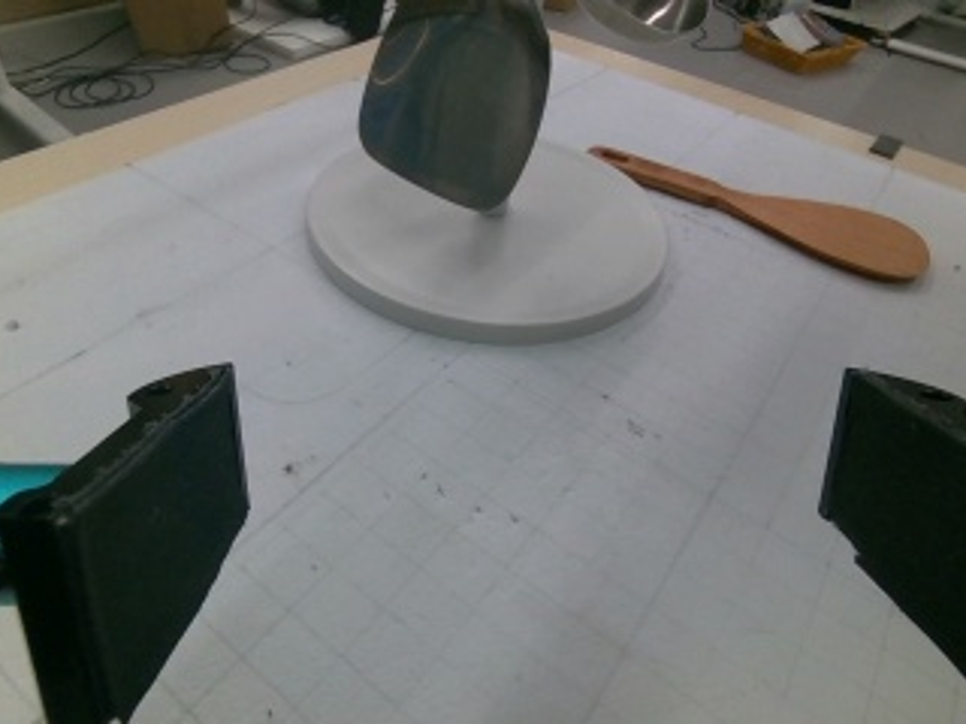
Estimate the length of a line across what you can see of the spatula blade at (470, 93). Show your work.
True size ≈ 7.8 cm
Edge pixels: (376, 62), (542, 117)
Size in the image = √((542 - 376)² + (117 - 62)²) = 175 px
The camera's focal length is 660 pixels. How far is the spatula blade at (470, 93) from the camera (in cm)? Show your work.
Distance = focal length · true size / size in the image = 660 · 7.8 / 175 = 29.4 cm
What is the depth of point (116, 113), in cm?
166.3
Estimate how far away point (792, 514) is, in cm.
26.1
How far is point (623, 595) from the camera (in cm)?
23.0
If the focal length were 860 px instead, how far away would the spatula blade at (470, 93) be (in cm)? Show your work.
Distance = focal length · true size / size in the image = 860 · 7.8 / 175 = 38.3 cm
